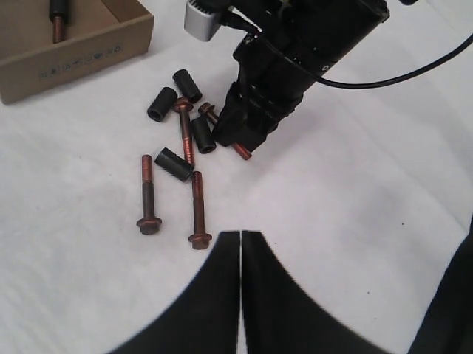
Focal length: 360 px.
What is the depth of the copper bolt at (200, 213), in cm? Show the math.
True size: about 7.0 cm
Edge pixels: (200, 172), (200, 249)
Apparent size = 249 - 172 = 77 px
Distance = focal length * true size / apparent size = 360 * 7.0 / 77 = 32.7 cm
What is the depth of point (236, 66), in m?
0.420
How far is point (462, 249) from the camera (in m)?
0.420
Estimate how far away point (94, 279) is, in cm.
27.2
